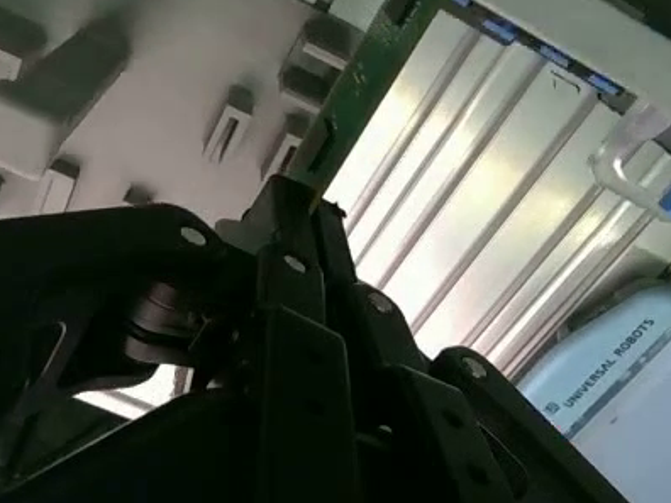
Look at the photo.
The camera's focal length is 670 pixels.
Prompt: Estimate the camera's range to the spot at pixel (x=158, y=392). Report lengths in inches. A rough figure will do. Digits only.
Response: 19

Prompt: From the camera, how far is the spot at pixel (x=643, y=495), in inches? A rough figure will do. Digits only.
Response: 21

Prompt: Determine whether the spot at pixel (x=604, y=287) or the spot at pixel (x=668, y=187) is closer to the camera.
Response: spot at pixel (x=668, y=187)

